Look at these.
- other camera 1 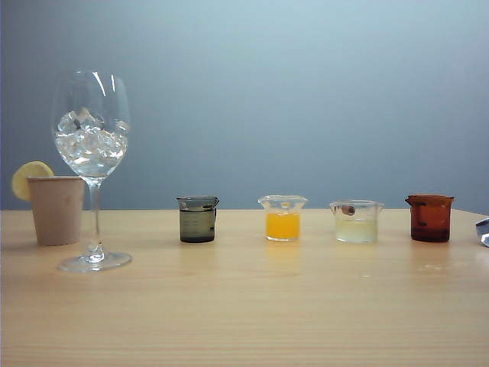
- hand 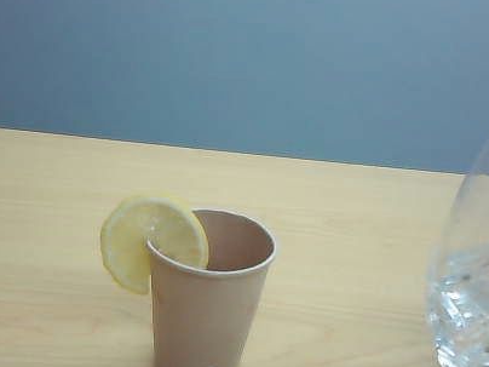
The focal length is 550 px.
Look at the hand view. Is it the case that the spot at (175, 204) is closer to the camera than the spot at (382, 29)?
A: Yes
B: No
A: Yes
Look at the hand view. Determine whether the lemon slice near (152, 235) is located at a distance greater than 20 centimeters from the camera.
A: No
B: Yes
B: Yes
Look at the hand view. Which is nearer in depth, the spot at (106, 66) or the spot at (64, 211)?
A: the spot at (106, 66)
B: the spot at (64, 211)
B: the spot at (64, 211)
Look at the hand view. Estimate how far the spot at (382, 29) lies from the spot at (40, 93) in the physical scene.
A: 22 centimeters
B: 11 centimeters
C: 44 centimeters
C: 44 centimeters
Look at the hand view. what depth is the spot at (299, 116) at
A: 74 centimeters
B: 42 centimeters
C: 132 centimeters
A: 74 centimeters
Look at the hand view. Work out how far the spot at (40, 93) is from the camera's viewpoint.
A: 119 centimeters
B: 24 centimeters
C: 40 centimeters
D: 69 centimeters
D: 69 centimeters
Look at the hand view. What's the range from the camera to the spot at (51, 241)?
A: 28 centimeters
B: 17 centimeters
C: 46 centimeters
C: 46 centimeters
